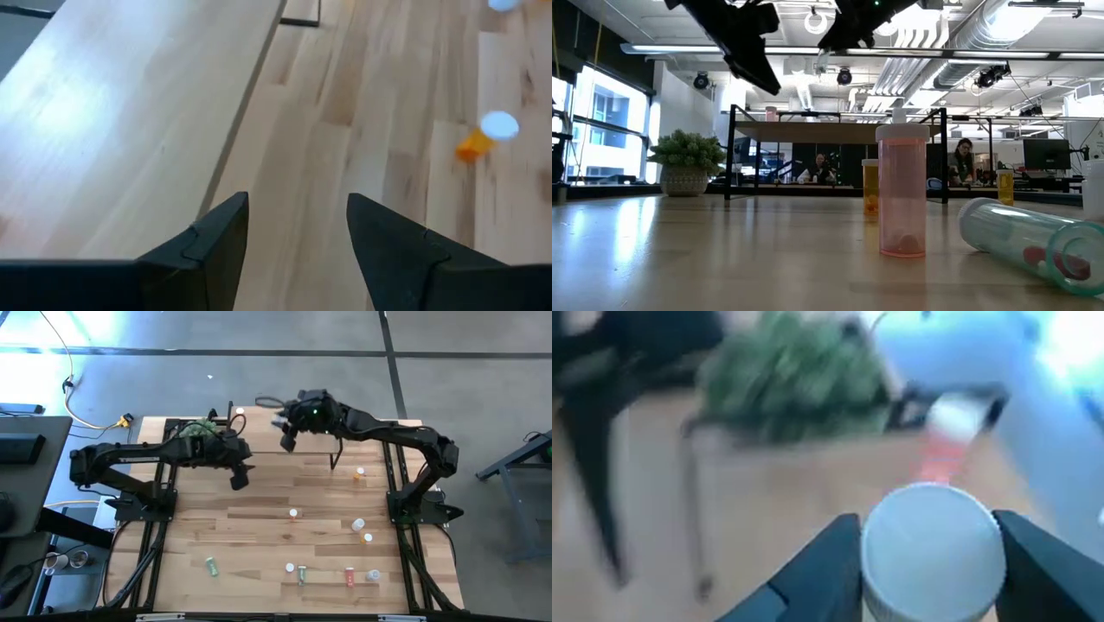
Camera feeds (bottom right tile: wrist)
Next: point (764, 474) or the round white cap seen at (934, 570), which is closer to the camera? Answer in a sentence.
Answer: Of point (764, 474) and the round white cap seen at (934, 570), nearest the camera position is the round white cap seen at (934, 570).
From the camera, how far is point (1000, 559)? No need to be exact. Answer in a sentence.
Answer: Looking through the camera, point (1000, 559) is about 91 mm away.
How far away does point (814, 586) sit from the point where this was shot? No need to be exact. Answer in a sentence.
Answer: In camera coordinates, point (814, 586) has a depth of 75 mm.
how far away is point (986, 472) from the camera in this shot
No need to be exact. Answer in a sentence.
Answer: In this image, the depth of point (986, 472) is roughly 338 mm.
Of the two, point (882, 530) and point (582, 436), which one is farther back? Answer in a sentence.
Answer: Of point (882, 530) and point (582, 436), the one sitting further away is point (582, 436).
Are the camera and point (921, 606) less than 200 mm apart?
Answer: yes
